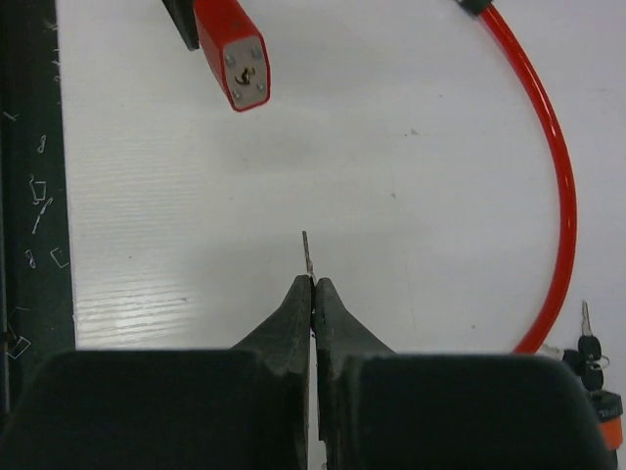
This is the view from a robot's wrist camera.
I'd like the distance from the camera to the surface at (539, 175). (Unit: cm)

around 36.4 cm

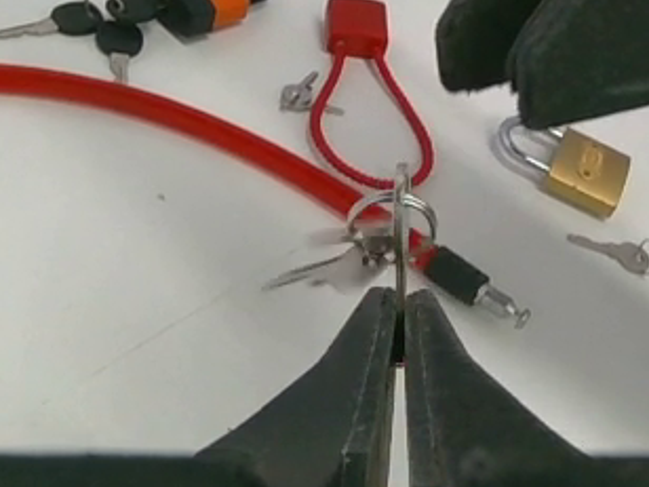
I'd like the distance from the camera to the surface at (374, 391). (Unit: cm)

around 9.8 cm

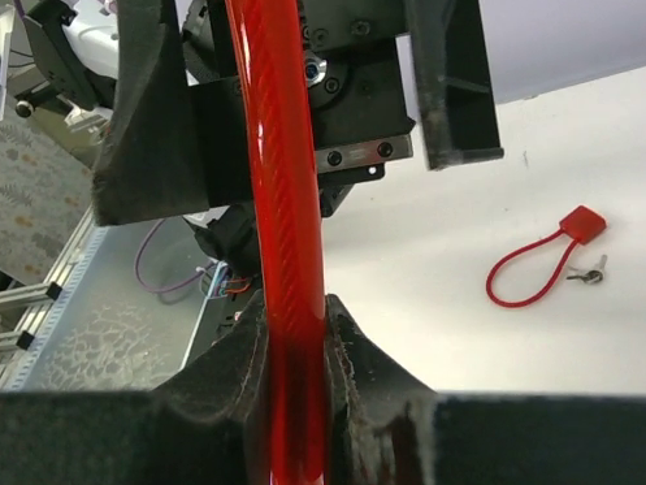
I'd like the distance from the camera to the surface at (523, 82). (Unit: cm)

around 78.0 cm

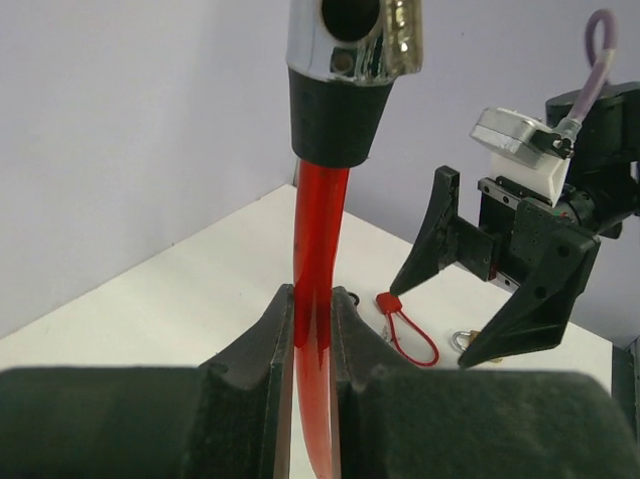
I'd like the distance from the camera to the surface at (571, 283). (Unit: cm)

around 25.0 cm

